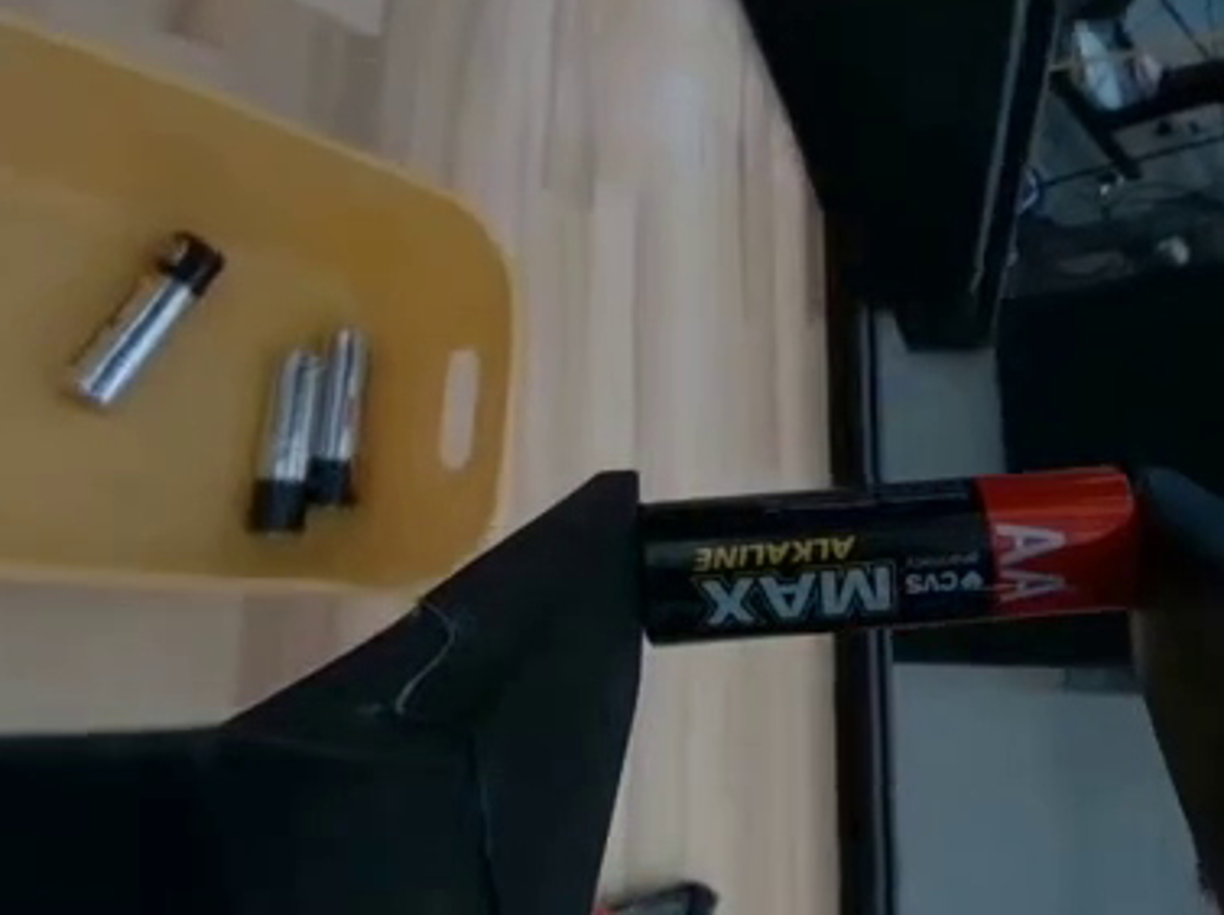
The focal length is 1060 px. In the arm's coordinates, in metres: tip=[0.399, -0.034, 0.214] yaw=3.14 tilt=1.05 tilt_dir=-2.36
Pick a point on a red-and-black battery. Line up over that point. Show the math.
Red-and-black battery: pixel (991, 546)
Going straight down, the gripper lands at: (874, 519)
Offset right in the image ≈ -0.003 m
Offset up in the image ≈ -0.004 m
Image right, in the arm's axes = (cos(yaw), sin(yaw)) = (cos(3.14), sin(3.14)) = (-1.000, 0.002)
Image up, in the arm's axes = (-sin(yaw), cos(yaw)) = (-0.002, -1.000)
Move = offset right * image right + offset up * image up = -0.003 * (-1.000, 0.002) + (-0.004) * (-0.002, -1.000) = (0.003, 0.004) m
Goal = tip + move = (0.399, -0.034) + (0.003, 0.004) = (0.402, -0.030) m
Length of the move = sqrt(0.003^2 + 0.004^2) = 0.005 m
Lined up to begin with (within 0.02 m)? 0.005 < 0.02, so yes
